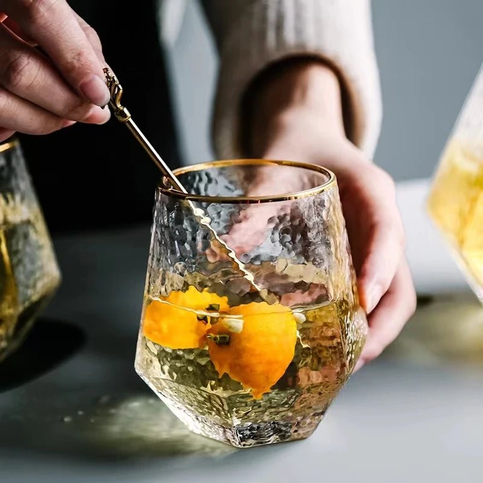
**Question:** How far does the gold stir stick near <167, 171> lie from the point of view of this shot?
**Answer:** The range from the camera to the gold stir stick near <167, 171> is 0.44 m.

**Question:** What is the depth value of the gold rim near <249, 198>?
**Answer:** The estimated depth of the gold rim near <249, 198> from the camera is 0.40 m.

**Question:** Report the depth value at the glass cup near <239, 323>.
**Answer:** The glass cup near <239, 323> has a depth from the camera of 0.41 m.

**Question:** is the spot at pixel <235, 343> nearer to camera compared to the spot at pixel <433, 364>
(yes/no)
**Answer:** Yes

